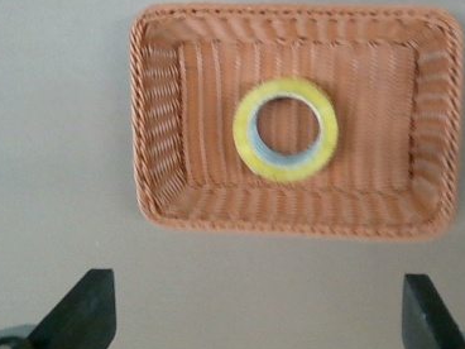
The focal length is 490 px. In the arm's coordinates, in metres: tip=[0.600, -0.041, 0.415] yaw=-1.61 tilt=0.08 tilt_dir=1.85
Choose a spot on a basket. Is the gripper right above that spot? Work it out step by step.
Basket: pixel (300, 14)
Spot straight below the gripper: (309, 128)
Gap right in the image ≈ -0.005 m
Gap up in the image ≈ 0.126 m
Image right, in the arm's axes = (cos(yaw), sin(yaw)) = (cos(-1.61), sin(-1.61)) = (-0.039, -0.999)
Image up, in the arm's axes = (-sin(yaw), cos(yaw)) = (0.999, -0.039)
Move = gap right × image right + gap up × image up = -0.005 × (-0.039, -0.999) + 0.126 × (0.999, -0.039) = (0.126, 0.000) m
New position = tip + move = (0.600, -0.041) + (0.126, 0.000) = (0.726, -0.041) m
Length of the move = √(0.126² + 0.000²) = 0.126 m
Lined up (within 0.02 m)? 0.126 ≥ 0.02, so no
